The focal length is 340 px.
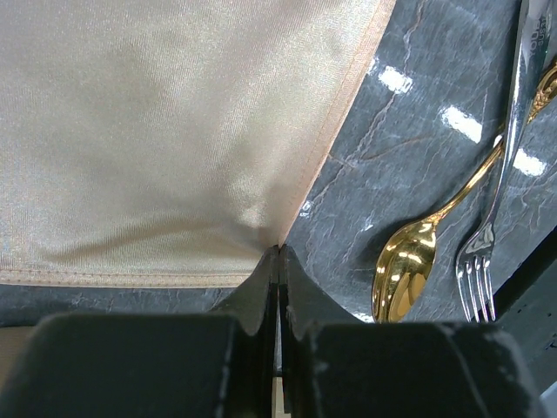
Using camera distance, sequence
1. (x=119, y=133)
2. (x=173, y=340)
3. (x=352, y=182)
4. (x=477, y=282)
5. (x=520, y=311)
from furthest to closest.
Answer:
(x=520, y=311) → (x=477, y=282) → (x=352, y=182) → (x=119, y=133) → (x=173, y=340)

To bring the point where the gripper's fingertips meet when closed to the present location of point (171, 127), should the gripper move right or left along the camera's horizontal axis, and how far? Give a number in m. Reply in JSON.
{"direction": "left", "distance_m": 0.037}

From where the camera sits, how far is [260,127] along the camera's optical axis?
0.124m

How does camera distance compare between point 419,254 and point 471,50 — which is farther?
point 419,254

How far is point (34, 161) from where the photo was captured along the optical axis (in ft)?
0.371

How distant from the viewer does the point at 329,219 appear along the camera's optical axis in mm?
154

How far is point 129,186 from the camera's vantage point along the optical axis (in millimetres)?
124

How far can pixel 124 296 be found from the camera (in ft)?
0.486

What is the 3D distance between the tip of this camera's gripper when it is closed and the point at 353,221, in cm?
3.8

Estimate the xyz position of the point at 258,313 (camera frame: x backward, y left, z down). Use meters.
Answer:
(-0.078, 0.006, 0.024)

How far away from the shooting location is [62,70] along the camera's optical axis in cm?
10.2

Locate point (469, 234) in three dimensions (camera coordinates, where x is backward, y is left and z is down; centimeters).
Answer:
(-17.9, -9.8, 1.3)

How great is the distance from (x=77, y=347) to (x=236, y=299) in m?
0.058

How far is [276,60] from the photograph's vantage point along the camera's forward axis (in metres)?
0.114

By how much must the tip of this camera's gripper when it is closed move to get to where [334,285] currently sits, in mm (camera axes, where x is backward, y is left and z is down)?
(-25, -28, 20)

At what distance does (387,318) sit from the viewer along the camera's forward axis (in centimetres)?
16.1

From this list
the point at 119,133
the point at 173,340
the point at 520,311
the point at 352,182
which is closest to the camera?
the point at 173,340

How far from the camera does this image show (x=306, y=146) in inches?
5.26

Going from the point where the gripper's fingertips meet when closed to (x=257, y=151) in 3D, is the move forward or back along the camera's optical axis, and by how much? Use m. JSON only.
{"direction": "back", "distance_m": 0.021}

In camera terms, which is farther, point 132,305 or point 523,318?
point 523,318

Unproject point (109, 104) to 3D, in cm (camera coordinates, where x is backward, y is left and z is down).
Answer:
(-10.9, 5.6, -3.4)

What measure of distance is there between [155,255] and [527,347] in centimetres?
26.7

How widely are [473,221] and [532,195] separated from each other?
0.113ft

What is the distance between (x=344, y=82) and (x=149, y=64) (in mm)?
67

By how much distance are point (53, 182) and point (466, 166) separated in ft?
0.558

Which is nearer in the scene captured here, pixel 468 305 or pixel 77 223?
pixel 77 223

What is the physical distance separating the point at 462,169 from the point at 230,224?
0.109 metres
